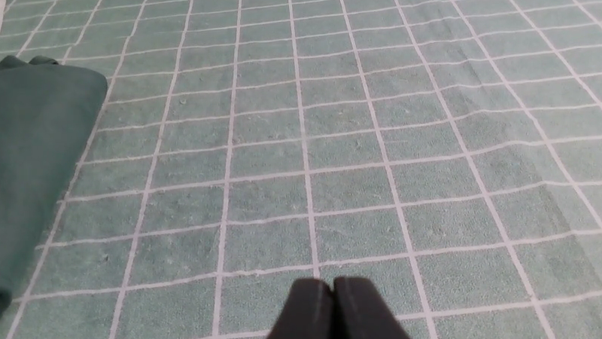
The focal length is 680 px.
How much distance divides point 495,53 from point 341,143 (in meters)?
0.166

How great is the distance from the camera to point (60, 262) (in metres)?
0.367

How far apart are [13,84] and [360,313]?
1.285 feet

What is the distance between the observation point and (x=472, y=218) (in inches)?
14.31

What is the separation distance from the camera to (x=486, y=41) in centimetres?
53.9

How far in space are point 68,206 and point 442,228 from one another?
218 millimetres

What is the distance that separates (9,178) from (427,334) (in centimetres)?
22.9

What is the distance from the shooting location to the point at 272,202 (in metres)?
0.393

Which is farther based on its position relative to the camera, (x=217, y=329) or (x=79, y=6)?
(x=79, y=6)

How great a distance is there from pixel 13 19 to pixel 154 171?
348 millimetres

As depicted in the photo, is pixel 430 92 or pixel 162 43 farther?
pixel 162 43

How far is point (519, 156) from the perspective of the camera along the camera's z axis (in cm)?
40.7

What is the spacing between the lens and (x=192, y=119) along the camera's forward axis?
0.479 meters

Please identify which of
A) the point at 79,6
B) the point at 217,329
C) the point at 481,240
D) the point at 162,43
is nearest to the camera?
the point at 217,329

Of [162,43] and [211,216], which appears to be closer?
[211,216]

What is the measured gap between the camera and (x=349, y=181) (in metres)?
0.403

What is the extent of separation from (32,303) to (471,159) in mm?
255

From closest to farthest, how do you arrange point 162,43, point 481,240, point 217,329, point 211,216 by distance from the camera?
1. point 217,329
2. point 481,240
3. point 211,216
4. point 162,43

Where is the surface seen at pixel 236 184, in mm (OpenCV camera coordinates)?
(-39, 9, 411)

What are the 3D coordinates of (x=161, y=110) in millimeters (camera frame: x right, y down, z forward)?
(-101, -43, 494)

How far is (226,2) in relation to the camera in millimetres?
663

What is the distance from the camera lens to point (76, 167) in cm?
44.1

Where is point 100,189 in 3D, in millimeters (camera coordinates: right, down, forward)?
(-122, 12, 419)
